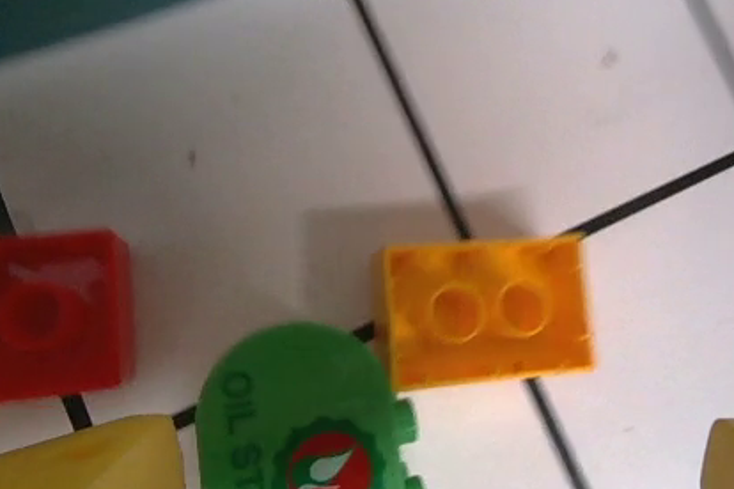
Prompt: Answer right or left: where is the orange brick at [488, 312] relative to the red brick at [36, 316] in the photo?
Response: right

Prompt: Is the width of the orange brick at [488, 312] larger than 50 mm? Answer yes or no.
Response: no

